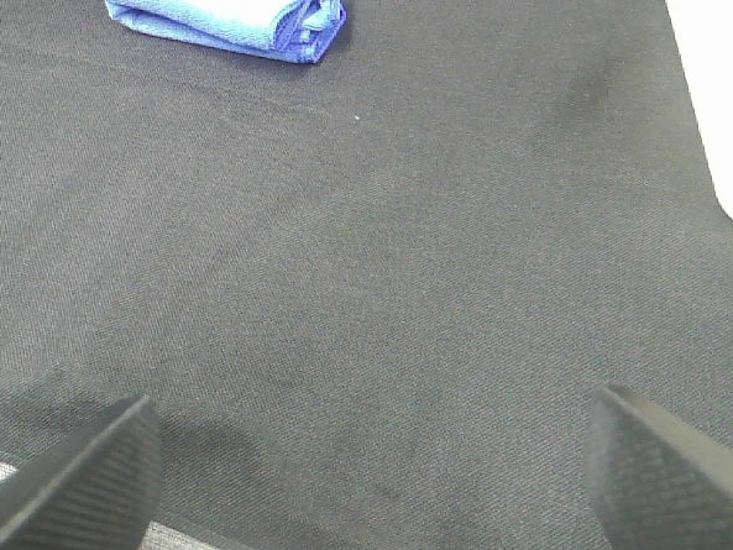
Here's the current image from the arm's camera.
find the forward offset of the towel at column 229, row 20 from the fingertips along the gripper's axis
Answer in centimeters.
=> approximately 39.6 cm
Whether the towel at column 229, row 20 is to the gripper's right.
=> nope
